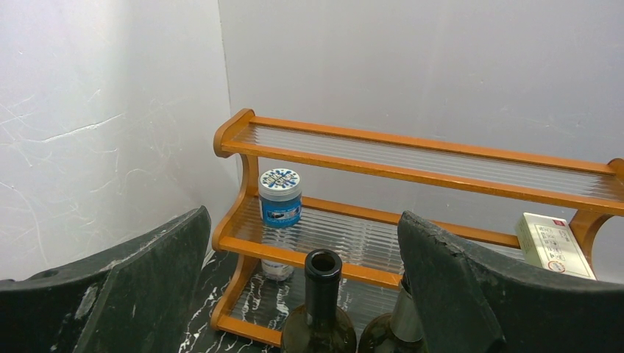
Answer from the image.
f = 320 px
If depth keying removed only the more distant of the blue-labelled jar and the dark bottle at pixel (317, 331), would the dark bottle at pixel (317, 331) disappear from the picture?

No

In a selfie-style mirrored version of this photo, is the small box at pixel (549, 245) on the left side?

Yes

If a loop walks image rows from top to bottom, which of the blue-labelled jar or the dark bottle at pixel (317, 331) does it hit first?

The blue-labelled jar

